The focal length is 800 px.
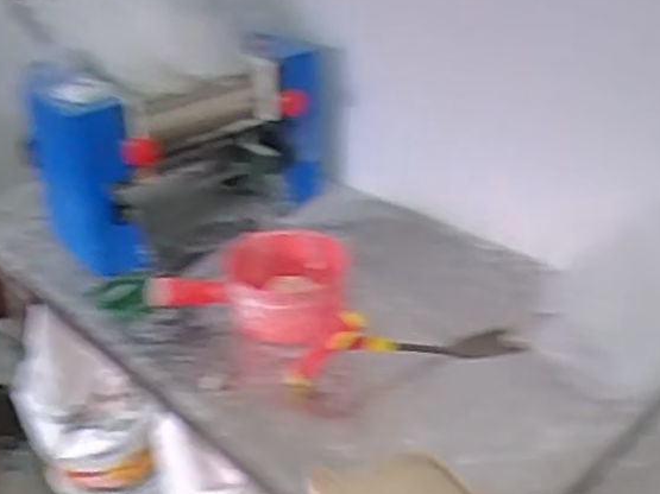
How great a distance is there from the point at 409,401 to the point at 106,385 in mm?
664

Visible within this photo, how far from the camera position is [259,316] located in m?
1.084

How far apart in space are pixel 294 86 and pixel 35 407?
723 mm

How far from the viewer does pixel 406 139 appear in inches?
55.11

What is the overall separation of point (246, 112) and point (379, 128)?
0.761 ft

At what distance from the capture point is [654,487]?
0.908m

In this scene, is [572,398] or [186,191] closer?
[572,398]

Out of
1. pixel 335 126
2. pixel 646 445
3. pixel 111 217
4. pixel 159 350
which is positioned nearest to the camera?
pixel 646 445

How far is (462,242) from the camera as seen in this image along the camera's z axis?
4.190 feet

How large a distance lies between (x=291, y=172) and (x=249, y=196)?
9.2 cm

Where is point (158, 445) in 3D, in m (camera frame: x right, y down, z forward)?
(-0.292, 0.338, 1.360)

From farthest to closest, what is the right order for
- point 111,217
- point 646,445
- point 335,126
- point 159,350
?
point 335,126, point 111,217, point 159,350, point 646,445

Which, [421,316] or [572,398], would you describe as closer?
[572,398]

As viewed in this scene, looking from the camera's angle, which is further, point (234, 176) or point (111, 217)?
point (234, 176)

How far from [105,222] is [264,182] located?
334 mm

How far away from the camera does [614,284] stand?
1.047 m

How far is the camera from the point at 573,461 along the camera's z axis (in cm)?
91.8

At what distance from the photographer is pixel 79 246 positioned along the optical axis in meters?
1.250

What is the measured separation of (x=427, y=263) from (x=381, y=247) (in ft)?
0.273

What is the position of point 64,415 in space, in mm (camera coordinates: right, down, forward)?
(-463, 294, 1377)

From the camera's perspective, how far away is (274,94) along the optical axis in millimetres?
1309

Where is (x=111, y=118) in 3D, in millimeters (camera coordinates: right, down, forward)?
(-317, -187, 1133)

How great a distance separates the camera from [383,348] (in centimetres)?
104.2
